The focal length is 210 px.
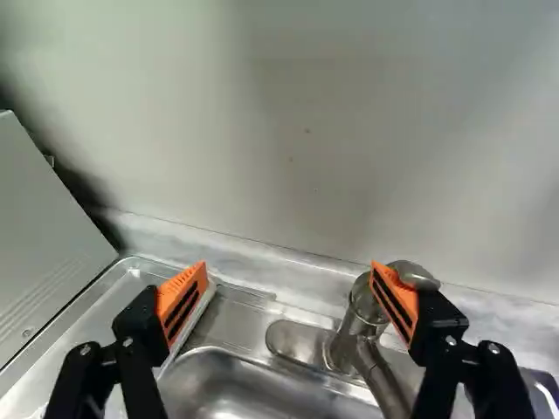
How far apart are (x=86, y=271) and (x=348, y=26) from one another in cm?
53.8

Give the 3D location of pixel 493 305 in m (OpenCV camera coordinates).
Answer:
(0.296, 0.126, 0.291)

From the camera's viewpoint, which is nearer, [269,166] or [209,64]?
[209,64]

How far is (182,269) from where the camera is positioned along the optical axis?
0.427m

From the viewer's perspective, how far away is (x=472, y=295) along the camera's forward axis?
301mm

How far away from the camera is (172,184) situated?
1.152ft

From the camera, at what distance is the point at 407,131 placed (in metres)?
0.207

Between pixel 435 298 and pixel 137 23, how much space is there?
0.363m

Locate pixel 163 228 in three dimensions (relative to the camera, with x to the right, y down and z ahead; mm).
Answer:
(-247, 20, 417)

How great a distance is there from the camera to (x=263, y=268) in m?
0.384

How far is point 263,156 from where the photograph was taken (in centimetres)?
27.0

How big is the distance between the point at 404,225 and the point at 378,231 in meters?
0.034

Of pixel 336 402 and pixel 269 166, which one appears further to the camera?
pixel 336 402

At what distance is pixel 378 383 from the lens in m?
0.167

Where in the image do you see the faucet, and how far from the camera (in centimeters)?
(354, 325), 23.0 centimeters

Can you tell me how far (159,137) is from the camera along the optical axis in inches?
11.71

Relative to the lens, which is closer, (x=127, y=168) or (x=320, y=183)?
(x=320, y=183)

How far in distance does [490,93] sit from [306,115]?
0.161 m
